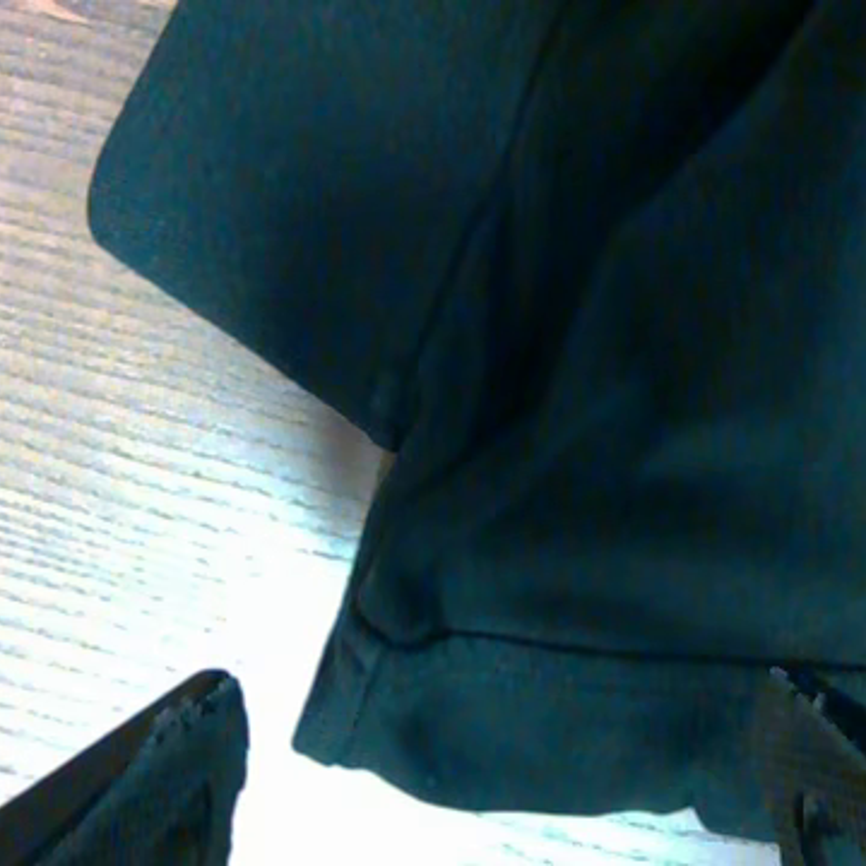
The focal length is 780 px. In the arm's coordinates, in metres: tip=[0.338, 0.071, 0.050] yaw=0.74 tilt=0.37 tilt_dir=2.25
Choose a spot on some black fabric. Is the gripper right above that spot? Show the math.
Black fabric: pixel (797, 347)
Going straight down, the gripper lands at: (490, 589)
Error right in the picture ≈ 0.054 m
Error up in the picture ≈ 0.046 m
Picture right, in the arm's axes = (cos(yaw), sin(yaw)) = (cos(0.74), sin(0.74)) = (0.738, 0.674)
Picture up, in the arm's axes = (-sin(yaw), cos(yaw)) = (-0.674, 0.738)
Move = error right × picture right + error up × picture up = 0.054 × (0.738, 0.674) + 0.046 × (-0.674, 0.738) = (0.009, 0.070) m
New position = tip + move = (0.338, 0.071) + (0.009, 0.070) = (0.347, 0.141) m
Length of the move = √(0.009² + 0.070²) = 0.071 m
Lined up (within 0.02 m)? 0.071 ≥ 0.02, so no
